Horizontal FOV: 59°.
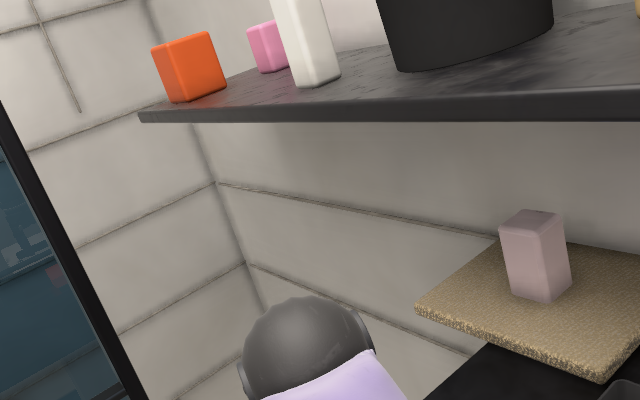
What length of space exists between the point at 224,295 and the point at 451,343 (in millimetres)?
945

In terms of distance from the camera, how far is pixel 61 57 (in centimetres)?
155.3

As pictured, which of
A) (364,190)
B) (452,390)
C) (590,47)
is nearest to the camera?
(590,47)

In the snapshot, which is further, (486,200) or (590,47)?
(486,200)

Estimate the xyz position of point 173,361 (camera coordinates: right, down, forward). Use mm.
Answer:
(-476, 525, 1841)

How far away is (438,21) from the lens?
579 mm

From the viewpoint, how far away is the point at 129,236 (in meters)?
1.71

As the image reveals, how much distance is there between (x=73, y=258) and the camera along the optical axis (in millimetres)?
804

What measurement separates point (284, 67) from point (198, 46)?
0.529ft

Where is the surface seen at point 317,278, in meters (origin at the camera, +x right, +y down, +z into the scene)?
(-0.007, 0.217, 1.565)

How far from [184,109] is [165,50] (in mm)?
122

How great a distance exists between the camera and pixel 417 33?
0.60 m

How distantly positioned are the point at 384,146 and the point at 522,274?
0.43 meters

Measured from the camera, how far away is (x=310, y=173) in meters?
1.34

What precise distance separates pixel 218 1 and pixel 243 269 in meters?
0.94

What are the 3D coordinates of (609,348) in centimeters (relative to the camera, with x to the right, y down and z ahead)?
(31.4, 16.1, 61.5)

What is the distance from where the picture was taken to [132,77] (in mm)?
1668

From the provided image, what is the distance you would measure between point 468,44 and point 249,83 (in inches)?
20.76

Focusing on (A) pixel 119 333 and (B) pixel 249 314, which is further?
(B) pixel 249 314

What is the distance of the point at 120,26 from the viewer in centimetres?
163.3

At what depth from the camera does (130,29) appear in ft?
5.41

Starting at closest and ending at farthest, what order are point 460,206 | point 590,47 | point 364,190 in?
point 590,47
point 460,206
point 364,190

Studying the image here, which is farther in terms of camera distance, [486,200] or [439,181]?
[439,181]
